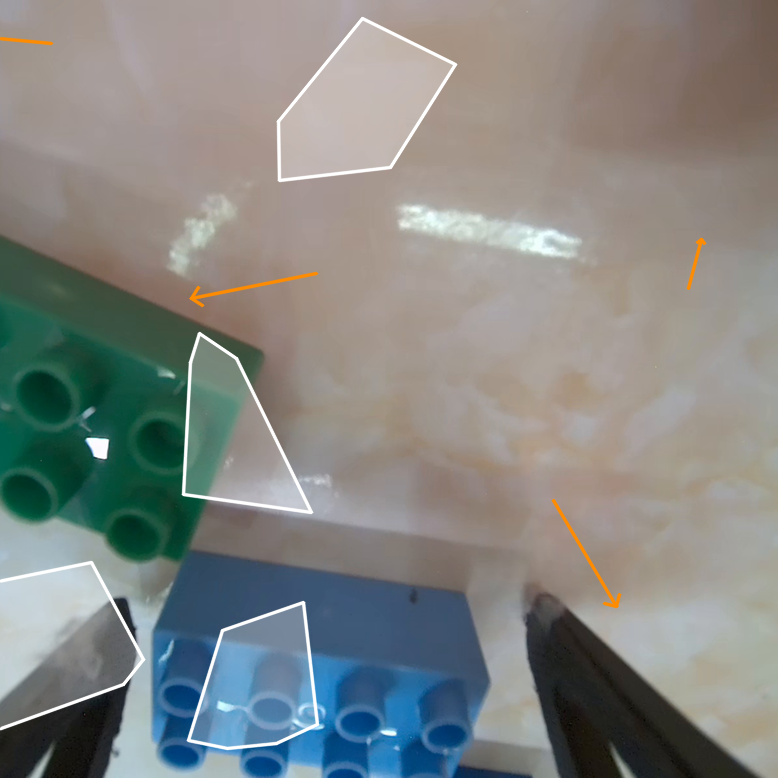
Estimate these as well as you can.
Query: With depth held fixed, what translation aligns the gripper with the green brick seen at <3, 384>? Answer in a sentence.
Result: That's 46 mm to the left and 59 mm up.
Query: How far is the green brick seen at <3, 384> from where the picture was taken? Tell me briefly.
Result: 62 mm from the camera.
